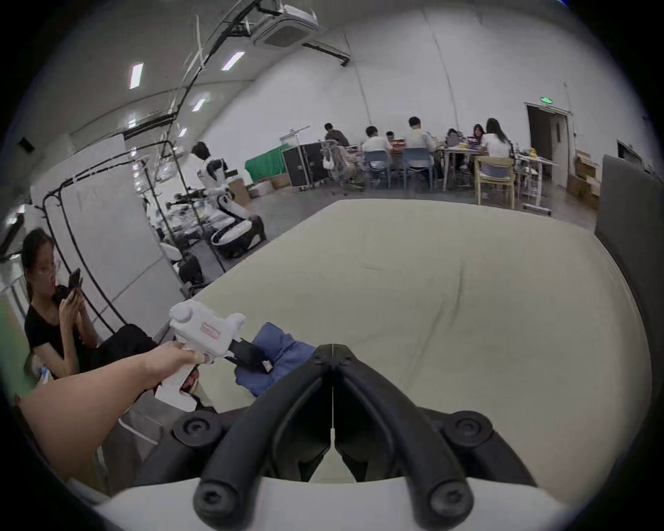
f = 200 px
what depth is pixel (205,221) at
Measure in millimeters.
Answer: 2762 mm
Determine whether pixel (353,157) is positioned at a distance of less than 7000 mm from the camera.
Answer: Yes
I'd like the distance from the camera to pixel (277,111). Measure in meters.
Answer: 6.174 m
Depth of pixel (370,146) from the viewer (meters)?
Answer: 2.953 m
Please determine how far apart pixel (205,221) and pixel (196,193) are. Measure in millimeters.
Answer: 1249 mm
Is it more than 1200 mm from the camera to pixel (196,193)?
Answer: Yes
